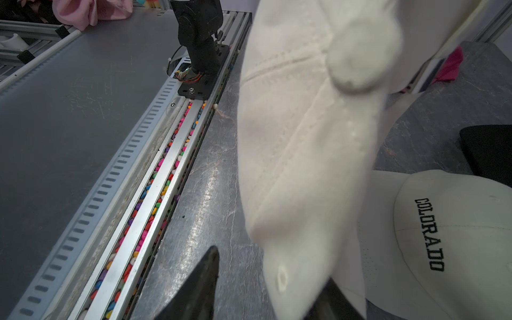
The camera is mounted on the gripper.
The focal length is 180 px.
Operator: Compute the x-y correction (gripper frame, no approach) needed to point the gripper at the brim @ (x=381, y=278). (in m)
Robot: 0.155 m to the right, then 0.142 m down.
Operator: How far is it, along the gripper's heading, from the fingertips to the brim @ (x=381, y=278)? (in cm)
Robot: 7.7 cm.
